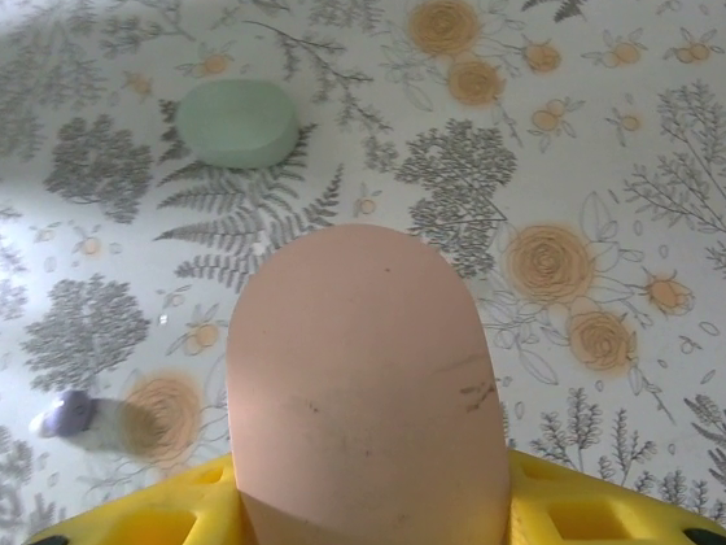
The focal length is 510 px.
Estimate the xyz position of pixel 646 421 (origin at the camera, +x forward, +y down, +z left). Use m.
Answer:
(0.214, 0.064, -0.122)

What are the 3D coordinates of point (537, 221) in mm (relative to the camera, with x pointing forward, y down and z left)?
(246, -25, -85)

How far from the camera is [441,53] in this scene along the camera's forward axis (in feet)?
0.92

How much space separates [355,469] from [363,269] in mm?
29

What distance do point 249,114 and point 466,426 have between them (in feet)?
0.70

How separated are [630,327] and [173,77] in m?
0.27

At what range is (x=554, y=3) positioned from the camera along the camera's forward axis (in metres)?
0.28

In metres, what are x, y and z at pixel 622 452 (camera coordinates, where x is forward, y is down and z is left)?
(0.211, 0.076, -0.111)

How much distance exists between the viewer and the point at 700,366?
0.718 feet

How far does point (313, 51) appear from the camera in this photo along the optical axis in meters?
0.29

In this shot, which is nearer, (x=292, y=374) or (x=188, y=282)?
(x=292, y=374)

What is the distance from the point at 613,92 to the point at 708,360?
5.56 inches

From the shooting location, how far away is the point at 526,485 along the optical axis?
0.242 ft

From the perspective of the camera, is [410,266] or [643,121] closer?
[410,266]

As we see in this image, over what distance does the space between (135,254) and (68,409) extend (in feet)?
0.26

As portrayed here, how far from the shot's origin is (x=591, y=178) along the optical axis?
25.0 cm

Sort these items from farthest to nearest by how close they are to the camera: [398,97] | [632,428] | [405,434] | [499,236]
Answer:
[398,97]
[499,236]
[632,428]
[405,434]

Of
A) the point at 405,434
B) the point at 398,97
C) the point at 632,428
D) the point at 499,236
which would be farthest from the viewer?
the point at 398,97

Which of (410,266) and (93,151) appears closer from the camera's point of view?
(410,266)

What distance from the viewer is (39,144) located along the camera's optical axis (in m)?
0.28

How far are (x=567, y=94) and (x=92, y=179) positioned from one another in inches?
10.11

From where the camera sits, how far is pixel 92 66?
0.972ft

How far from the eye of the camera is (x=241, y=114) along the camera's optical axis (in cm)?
24.7
